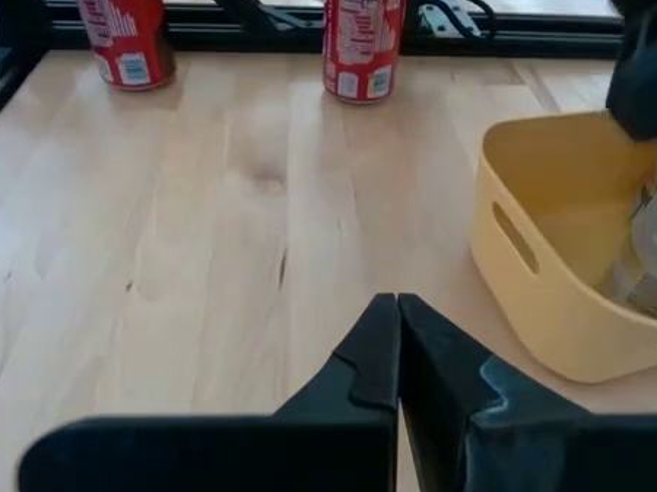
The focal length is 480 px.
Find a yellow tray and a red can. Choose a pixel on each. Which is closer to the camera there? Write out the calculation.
Yellow tray: at (565, 170), depth ~ 32.3 cm
Red can: at (120, 6), depth ~ 35.6 cm
Comparison: 32.3 < 35.6
Answer: yellow tray
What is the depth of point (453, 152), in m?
0.38
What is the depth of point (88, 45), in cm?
45.4
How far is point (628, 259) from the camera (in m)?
0.27
